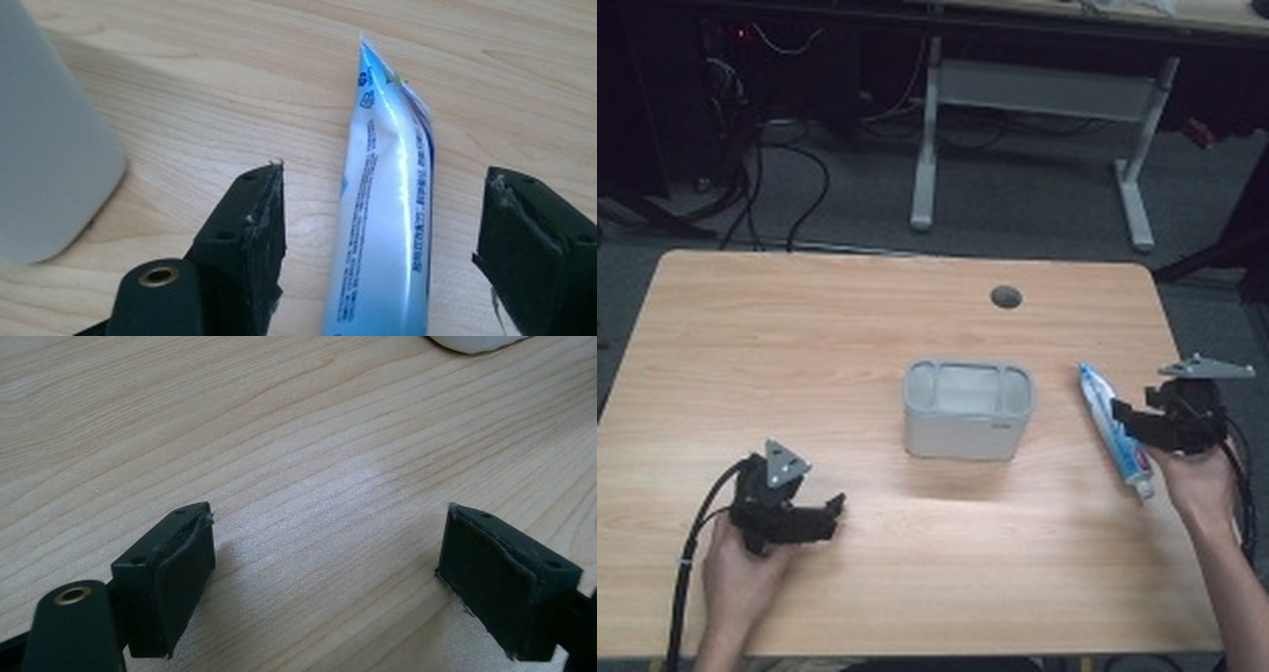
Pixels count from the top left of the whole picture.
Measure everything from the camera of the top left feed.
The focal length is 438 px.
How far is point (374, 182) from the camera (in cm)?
16.5
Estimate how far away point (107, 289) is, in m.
0.18
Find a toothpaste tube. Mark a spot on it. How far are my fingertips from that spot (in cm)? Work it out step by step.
Where the fingertips would meet: pixel (381, 218), depth ≈ 11.2 cm
Toothpaste tube: pixel (384, 246), depth ≈ 15.1 cm
Forward = object depth − fingertip depth = 15.1 − 11.2 = 3.9 cm
Right of the fingertips ≈ 0.4 cm
Down from the fingertips ≈ 1.3 cm
Straight-line distance = √(forward² + right² + down²) = √(3.9² + 0.4² + 1.3²) = 4.1 cm
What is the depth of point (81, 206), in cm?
18.4
